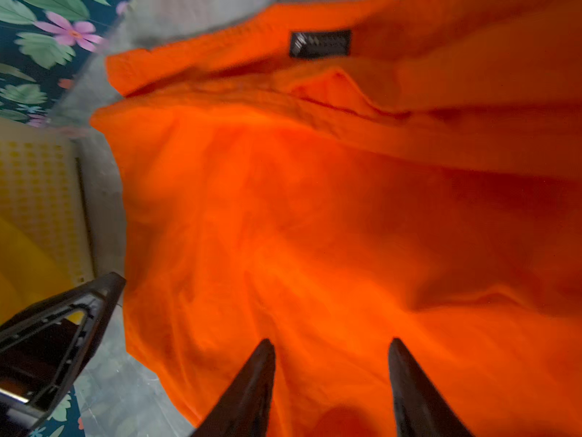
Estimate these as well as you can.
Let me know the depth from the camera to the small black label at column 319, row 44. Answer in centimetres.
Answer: 12.8 cm
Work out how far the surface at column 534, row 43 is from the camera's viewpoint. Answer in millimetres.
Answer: 76 mm
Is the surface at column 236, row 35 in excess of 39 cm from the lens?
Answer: no
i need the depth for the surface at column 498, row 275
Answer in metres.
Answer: 0.091 m
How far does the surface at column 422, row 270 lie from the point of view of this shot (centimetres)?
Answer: 10.9 cm
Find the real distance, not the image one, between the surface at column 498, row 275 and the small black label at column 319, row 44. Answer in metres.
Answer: 0.136 m
